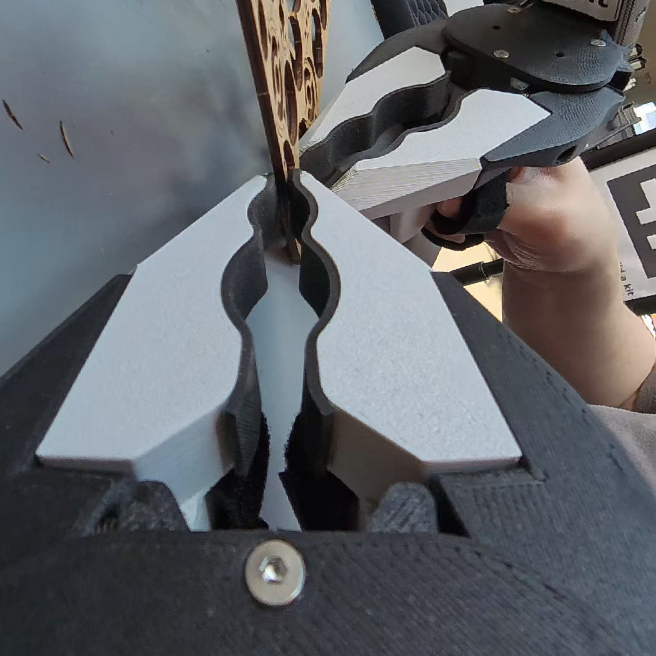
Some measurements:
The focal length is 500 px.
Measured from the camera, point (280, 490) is 16.0 centimeters away.
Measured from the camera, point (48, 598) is 5.3 centimeters away.
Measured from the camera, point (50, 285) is 10.3 centimeters away.
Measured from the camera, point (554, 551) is 6.4 centimeters away.
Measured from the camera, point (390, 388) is 7.8 centimeters away.
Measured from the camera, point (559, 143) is 17.2 centimeters away.
